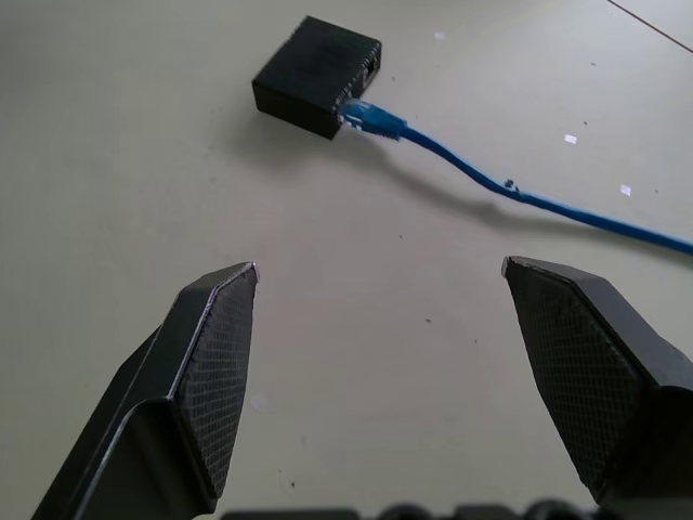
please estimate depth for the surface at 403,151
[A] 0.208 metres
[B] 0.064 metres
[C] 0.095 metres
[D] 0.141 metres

A

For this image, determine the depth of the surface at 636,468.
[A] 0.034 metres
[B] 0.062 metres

B

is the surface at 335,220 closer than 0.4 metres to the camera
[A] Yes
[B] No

A

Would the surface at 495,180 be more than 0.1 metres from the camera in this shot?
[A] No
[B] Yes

B

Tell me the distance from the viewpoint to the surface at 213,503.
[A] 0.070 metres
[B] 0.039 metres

A

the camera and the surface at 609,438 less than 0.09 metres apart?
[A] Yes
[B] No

A

